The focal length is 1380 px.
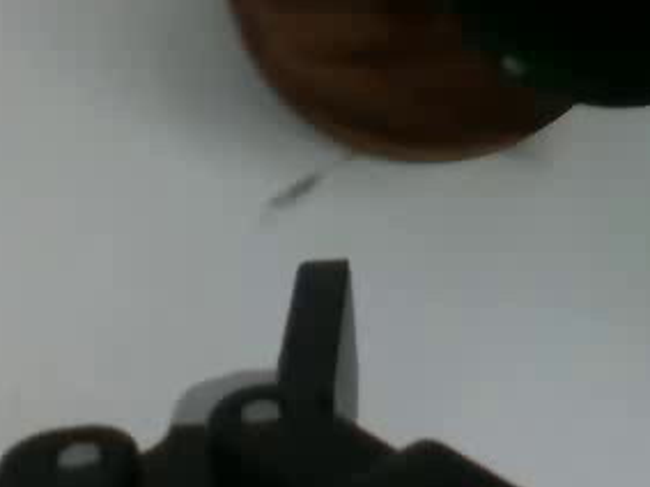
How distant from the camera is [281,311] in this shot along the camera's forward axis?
0.47m

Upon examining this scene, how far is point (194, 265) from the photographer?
46.6cm

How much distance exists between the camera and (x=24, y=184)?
466mm

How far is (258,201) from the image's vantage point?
0.48 meters

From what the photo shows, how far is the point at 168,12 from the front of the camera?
1.614ft

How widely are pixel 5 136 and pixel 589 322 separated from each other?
0.21 meters

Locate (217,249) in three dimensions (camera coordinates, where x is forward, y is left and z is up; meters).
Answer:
(0.469, 0.036, -0.002)

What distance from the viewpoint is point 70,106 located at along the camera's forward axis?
0.48 metres

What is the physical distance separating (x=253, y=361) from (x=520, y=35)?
0.14 m

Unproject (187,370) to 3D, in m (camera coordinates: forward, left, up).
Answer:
(0.456, 0.044, -0.041)

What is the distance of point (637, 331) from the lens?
0.48 m

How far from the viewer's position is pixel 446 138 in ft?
1.58

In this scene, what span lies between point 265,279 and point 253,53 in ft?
0.25

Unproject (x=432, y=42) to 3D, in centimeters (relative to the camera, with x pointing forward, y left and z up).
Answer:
(48.8, -3.8, 7.1)

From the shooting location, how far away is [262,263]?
0.47m

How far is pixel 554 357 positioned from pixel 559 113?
0.09 metres

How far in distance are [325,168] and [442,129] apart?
0.141 feet

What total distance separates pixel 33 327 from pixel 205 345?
5.4cm
